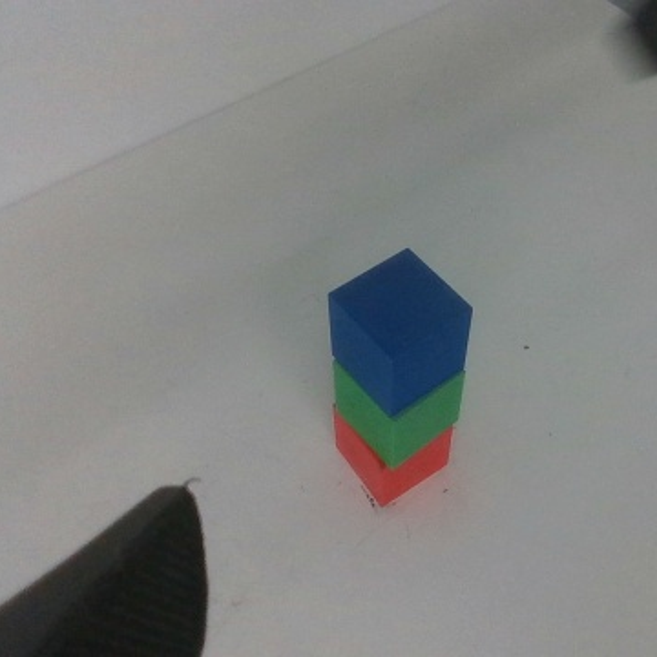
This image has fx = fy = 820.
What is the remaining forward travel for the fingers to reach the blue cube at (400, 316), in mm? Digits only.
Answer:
264
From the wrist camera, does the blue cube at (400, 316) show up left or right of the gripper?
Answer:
left
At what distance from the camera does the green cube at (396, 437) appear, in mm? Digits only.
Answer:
428
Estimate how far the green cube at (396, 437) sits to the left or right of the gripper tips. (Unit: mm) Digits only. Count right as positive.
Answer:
-20
